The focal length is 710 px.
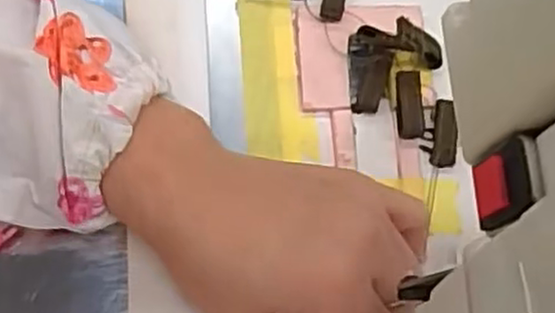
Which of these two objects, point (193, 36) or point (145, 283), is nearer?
point (145, 283)

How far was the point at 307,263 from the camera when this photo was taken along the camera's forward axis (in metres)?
0.230

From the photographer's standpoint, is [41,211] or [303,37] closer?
[41,211]

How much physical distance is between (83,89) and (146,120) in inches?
1.02

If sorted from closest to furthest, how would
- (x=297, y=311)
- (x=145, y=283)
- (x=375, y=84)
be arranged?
(x=297, y=311) → (x=145, y=283) → (x=375, y=84)

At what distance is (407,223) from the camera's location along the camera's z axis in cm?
27.6

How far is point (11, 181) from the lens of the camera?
0.833ft

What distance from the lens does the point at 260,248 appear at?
235 millimetres

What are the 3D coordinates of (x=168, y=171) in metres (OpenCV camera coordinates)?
(-0.039, 0.005, 0.251)

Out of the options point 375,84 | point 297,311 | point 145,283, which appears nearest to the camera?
point 297,311

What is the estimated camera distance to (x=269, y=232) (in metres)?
0.237

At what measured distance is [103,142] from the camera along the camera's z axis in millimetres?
242

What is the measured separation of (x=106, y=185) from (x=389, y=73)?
0.461 ft

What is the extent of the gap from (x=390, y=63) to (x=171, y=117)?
0.346 feet

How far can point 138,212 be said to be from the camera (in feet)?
0.814

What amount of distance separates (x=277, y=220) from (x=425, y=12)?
0.474 feet

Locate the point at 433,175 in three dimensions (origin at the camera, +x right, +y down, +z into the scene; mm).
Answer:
(67, 9, 312)

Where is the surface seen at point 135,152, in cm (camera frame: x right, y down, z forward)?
(-5.0, -0.1, 24.8)

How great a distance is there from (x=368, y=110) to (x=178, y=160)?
0.324 feet

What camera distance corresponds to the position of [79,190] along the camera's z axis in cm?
24.2

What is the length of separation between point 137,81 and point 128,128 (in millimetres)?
21

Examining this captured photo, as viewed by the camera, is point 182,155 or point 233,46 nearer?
point 182,155

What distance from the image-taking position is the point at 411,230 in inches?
10.88
